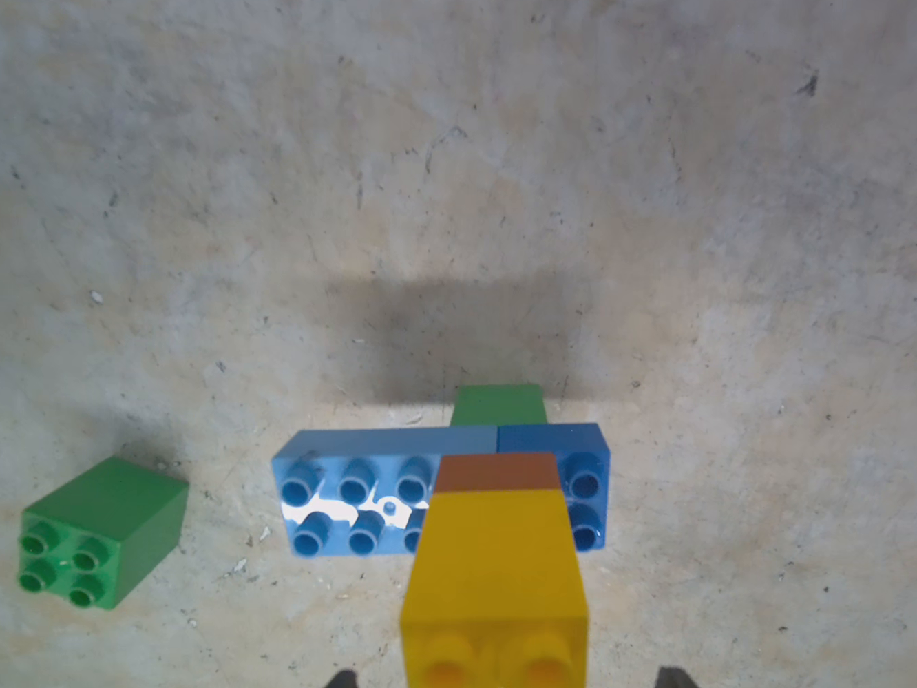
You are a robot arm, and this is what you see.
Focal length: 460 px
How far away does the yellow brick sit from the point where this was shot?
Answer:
approximately 0.079 m
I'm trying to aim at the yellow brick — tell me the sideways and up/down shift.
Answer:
left 0.004 m; up 0.023 m
